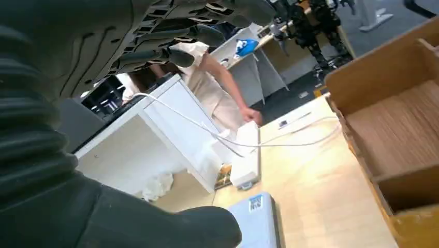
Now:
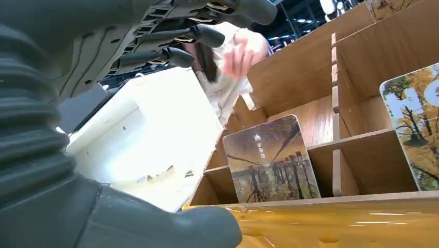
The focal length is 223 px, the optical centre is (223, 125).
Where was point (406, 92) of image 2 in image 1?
out of view
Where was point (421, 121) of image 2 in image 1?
out of view
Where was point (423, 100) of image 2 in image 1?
out of view
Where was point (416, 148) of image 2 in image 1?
out of view
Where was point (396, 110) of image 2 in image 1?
out of view
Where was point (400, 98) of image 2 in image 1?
out of view
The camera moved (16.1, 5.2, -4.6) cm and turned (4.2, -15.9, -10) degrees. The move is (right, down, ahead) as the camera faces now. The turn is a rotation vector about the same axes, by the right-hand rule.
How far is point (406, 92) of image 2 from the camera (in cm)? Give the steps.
Same point in image 1: out of view, so can't triangulate
Depth ≈ 9.3 cm
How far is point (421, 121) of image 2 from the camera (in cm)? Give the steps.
Same point in image 1: out of view, so can't triangulate
Depth ≈ 9.0 cm
